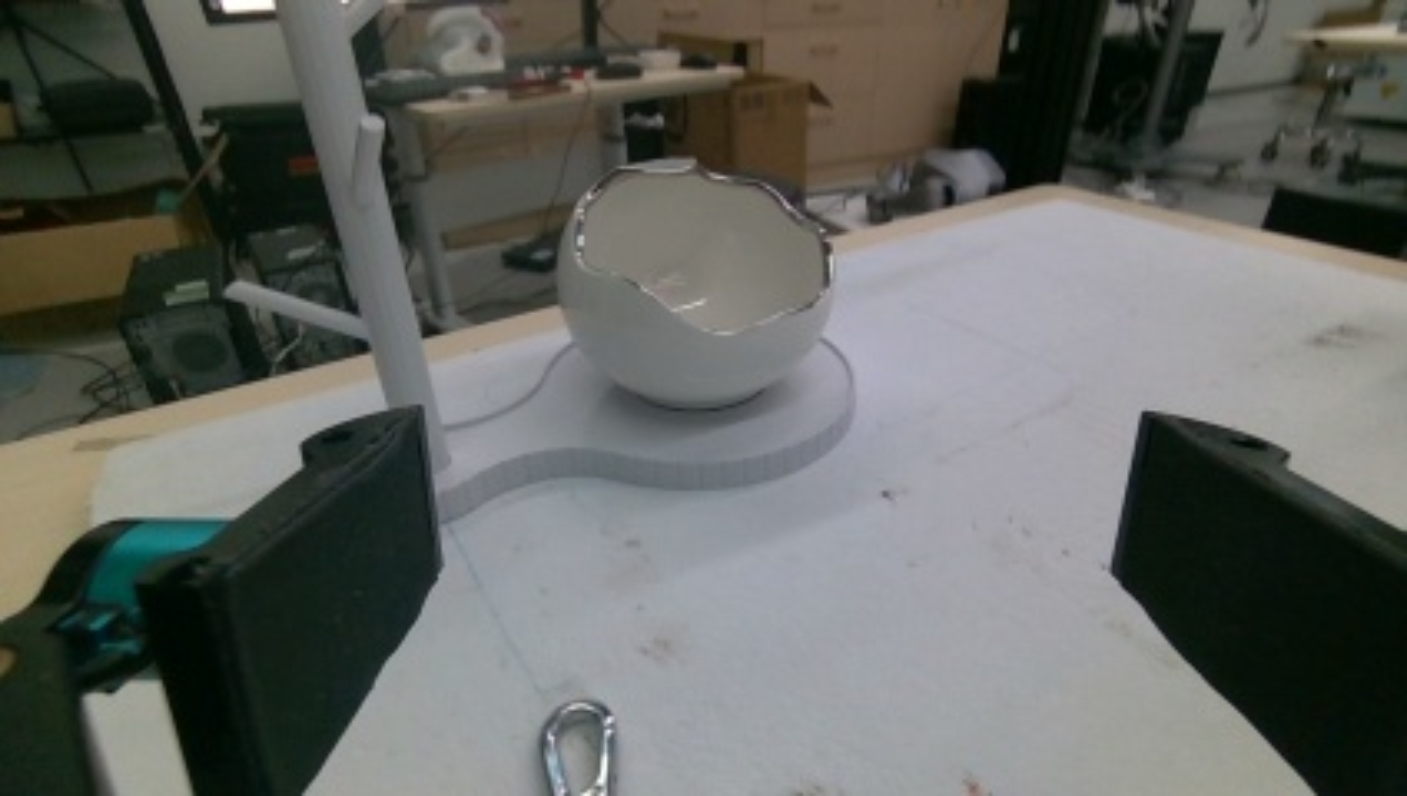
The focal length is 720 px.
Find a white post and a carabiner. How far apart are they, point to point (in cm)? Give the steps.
White post: at (373, 273), depth ≈ 27.1 cm
Carabiner: at (582, 711), depth ≈ 22.5 cm
Gap in the image plane ≈ 16.9 cm
Depth gap = 27.1 - 22.5 = 4.6 cm
Straight-line distance = sqrt(gap in the image plane^2 + depth gap^2) = sqrt(16.9^2 + 4.6^2) = 17.5 cm
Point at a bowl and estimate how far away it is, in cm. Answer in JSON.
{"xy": [695, 263], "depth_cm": 40.5}
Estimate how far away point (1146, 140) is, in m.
3.388
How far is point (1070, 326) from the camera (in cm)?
46.9
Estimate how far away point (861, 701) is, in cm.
23.0
